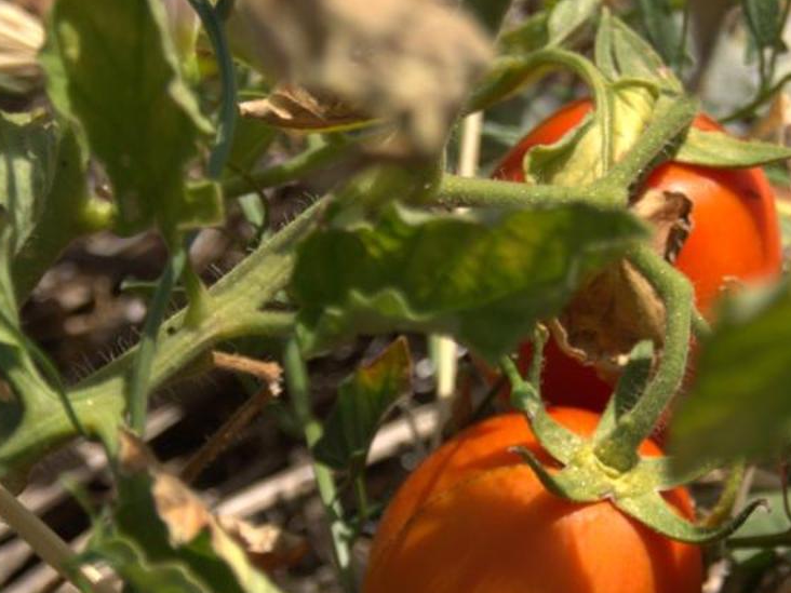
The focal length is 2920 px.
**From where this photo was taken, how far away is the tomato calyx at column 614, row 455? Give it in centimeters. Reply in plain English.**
About 51.8 centimeters from the camera.

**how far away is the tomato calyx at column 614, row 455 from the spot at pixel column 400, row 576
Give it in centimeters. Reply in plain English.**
It's about 4.7 centimeters.

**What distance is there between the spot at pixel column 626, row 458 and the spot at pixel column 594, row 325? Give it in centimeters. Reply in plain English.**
Around 3.3 centimeters, point to point.

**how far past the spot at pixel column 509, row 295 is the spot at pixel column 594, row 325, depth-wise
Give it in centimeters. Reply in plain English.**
I'd say 9.5 centimeters.

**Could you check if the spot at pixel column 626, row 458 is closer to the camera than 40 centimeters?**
no

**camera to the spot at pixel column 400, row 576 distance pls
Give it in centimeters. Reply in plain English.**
Looks like 53.4 centimeters.

